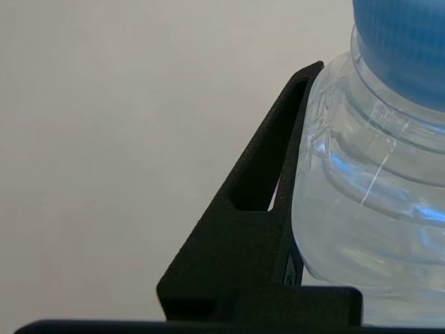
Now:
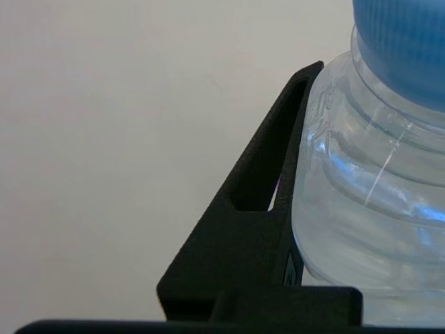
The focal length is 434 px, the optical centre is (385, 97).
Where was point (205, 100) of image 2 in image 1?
[276, 84]
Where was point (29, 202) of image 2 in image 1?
[140, 163]
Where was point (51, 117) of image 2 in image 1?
[149, 95]
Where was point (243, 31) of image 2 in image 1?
[305, 24]
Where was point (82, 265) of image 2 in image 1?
[187, 214]
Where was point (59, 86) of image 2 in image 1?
[153, 70]
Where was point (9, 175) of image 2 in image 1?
[122, 141]
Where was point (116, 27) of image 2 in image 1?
[195, 20]
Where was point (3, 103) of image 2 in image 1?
[110, 83]
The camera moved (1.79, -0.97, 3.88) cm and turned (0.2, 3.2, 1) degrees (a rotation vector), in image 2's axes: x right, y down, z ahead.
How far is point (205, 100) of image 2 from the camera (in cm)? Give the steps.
In image 1: (276, 84)
Lens distortion: small
Without the rotation = (276, 84) rotated by (-0.2, -3.2, -1) degrees = (250, 87)
Shift in x = 250 - 205 = 45 px
Pixels from centre = 250 - 385 = -135 px
Depth = (focal length × move right - pixels from centre × move ahead) / shift = (434 × 1.79 - (-135) × 3.88) / 45 = (776.86 - (-523.8)) / 45 = 1300.66 / 45 = 28.9 cm
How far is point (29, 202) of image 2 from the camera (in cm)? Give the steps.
In image 1: (140, 163)
Lens distortion: small
Without the rotation = (140, 163) rotated by (-0.2, -3.2, -1) degrees = (108, 171)
Shift in x = 108 - 29 = 79 px
Pixels from centre = 108 - 385 = -277 px
Depth = (focal length × move right - pixels from centre × move ahead) / shift = (434 × 1.79 - (-277) × 3.88) / 79 = (776.86 - (-1074.76)) / 79 = 1851.62 / 79 = 23.4 cm
